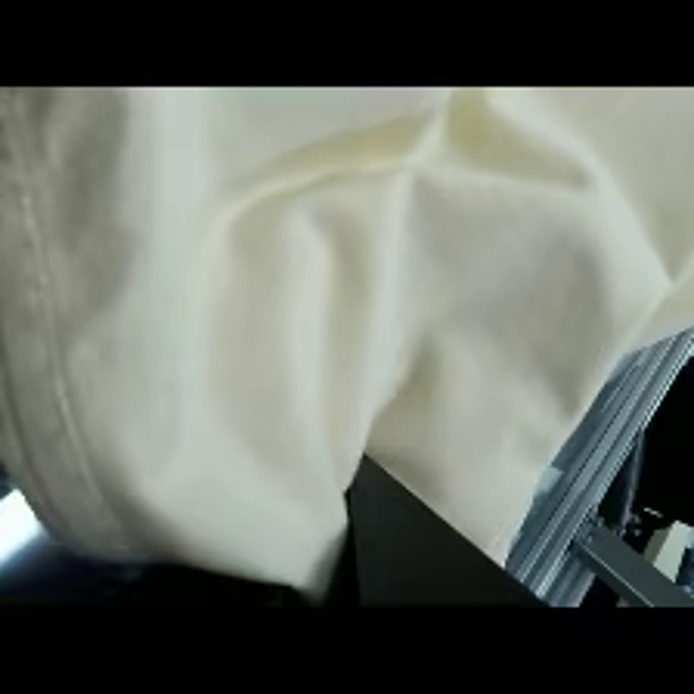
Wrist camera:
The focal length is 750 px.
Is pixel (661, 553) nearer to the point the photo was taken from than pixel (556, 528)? no
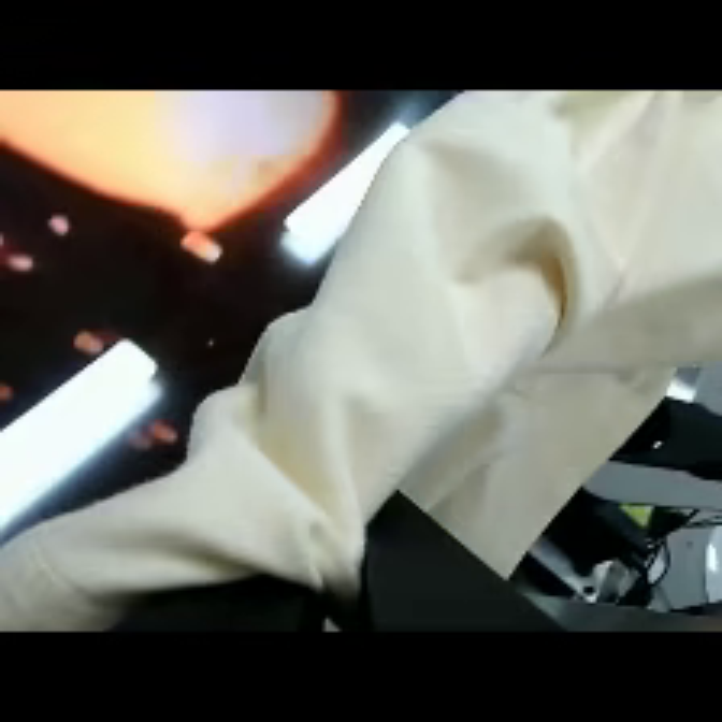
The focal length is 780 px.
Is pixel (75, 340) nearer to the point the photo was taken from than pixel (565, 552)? yes
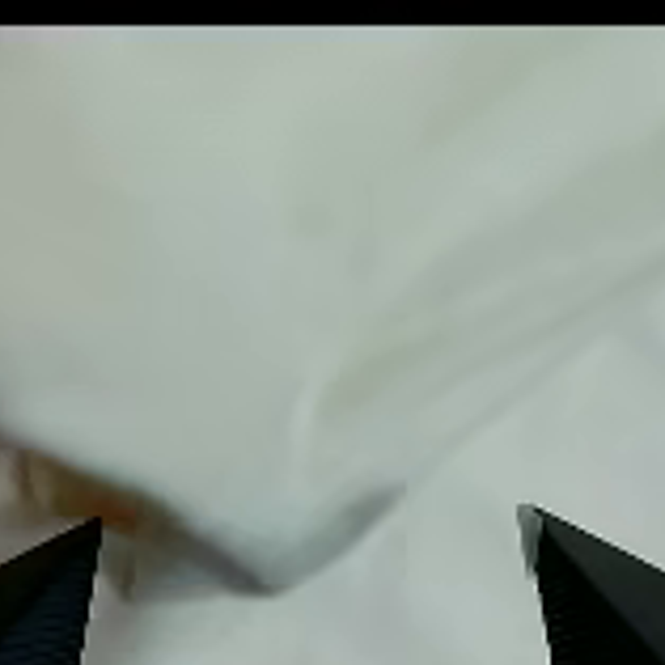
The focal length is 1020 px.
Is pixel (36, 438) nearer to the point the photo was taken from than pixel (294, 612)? yes
